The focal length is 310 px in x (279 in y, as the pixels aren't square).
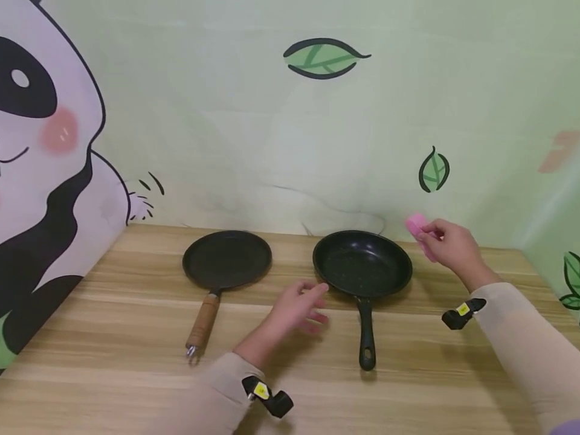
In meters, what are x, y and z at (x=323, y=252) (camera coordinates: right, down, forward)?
(0.080, 0.092, 0.732)

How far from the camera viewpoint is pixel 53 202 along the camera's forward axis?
0.57 meters

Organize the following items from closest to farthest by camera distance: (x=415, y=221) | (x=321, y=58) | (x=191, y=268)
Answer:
(x=321, y=58), (x=415, y=221), (x=191, y=268)

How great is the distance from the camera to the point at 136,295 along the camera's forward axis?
62.1cm

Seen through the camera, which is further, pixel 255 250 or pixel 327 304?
pixel 255 250

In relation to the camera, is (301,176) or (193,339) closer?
(193,339)

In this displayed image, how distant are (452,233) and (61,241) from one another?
69.1 centimetres

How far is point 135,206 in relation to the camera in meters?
0.79

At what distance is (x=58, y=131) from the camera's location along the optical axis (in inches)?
21.30

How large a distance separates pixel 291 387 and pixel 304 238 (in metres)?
0.38

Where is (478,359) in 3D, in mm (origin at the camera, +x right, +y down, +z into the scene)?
(327, 273, 525)

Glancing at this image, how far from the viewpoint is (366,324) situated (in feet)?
1.70

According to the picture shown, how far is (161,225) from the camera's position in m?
0.81

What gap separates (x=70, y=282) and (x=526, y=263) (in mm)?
1006

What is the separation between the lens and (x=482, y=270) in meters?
0.48

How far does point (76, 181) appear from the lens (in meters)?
0.61

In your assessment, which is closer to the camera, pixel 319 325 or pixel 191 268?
pixel 319 325

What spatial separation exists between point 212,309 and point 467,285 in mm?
438

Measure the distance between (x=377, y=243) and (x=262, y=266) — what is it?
26.9 cm

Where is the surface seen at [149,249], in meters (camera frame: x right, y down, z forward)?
(-0.318, 0.081, 0.729)

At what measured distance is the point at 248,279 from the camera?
66.0 centimetres

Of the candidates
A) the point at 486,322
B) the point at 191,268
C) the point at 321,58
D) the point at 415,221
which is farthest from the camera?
the point at 191,268

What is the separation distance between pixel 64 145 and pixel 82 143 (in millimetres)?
50
